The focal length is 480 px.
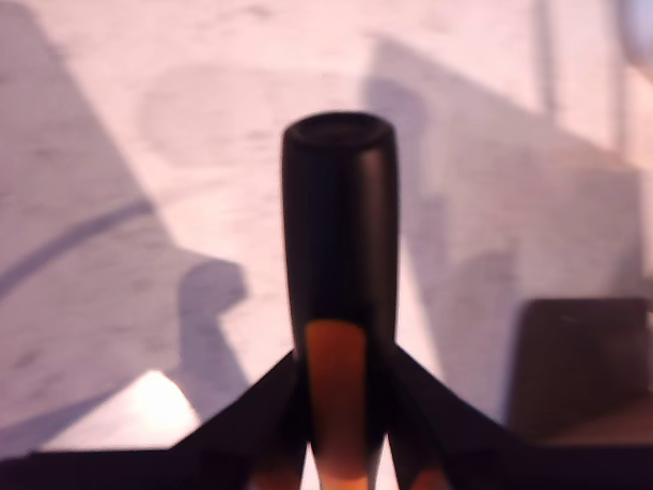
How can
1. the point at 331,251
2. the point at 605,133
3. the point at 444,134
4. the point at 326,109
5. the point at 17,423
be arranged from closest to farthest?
the point at 331,251 → the point at 17,423 → the point at 326,109 → the point at 444,134 → the point at 605,133

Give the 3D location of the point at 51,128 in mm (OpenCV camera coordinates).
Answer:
(-68, -29, 122)

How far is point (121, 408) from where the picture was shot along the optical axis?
0.439 feet

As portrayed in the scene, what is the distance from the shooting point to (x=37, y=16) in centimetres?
11.9

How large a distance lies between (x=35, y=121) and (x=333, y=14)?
0.11 meters

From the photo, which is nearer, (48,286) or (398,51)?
(48,286)

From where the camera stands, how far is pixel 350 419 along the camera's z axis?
0.295 feet

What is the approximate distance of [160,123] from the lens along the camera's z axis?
13.9cm

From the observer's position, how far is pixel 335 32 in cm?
18.2

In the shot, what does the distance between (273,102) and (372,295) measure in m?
0.11

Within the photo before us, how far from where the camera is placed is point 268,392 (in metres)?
0.10

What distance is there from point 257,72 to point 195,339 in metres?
0.09

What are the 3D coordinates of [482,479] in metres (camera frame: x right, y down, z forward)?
(0.020, 0.030, 0.061)

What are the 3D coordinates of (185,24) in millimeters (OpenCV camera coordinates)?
(-41, -65, 144)

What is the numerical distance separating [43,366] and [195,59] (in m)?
0.09

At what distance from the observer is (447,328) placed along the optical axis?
0.23 m

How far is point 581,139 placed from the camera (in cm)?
32.2

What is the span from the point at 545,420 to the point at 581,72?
22.6 cm

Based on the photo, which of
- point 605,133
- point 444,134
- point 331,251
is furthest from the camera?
point 605,133

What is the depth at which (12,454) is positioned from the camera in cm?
11.7

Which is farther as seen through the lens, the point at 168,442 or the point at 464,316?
the point at 464,316

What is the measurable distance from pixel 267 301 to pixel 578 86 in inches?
10.64

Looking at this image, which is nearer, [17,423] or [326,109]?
[17,423]
